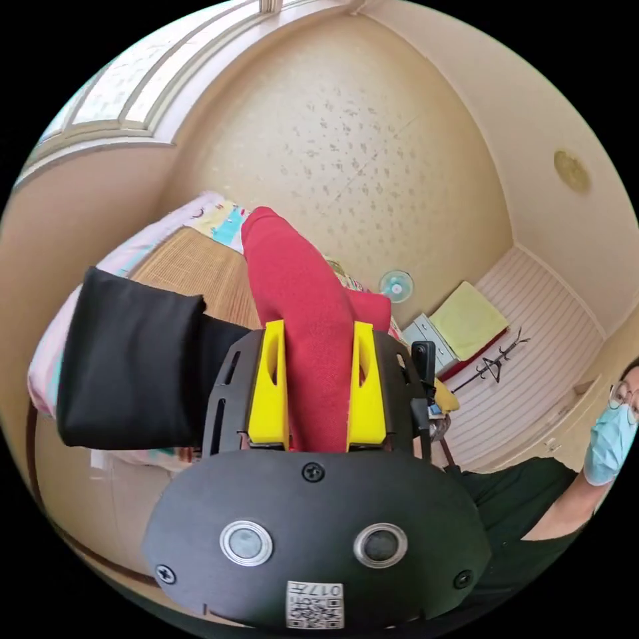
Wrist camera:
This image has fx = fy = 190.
Please verify whether the lens is less than 5.5 meters from the spot at pixel column 458, row 435. Write 1 for yes and 0 for no.
=> 1
What's the distance from my viewpoint to the spot at pixel column 476, row 419?
=> Approx. 2.35 meters.
What's the camera depth reading for the spot at pixel column 474, row 357?
=> Approx. 2.61 meters.
Estimate the camera's range to the spot at pixel column 454, row 440.
=> Approx. 2.53 meters.
Which is farther away in this picture, the spot at pixel column 432, row 177 or the spot at pixel column 458, row 213?
=> The spot at pixel column 458, row 213.
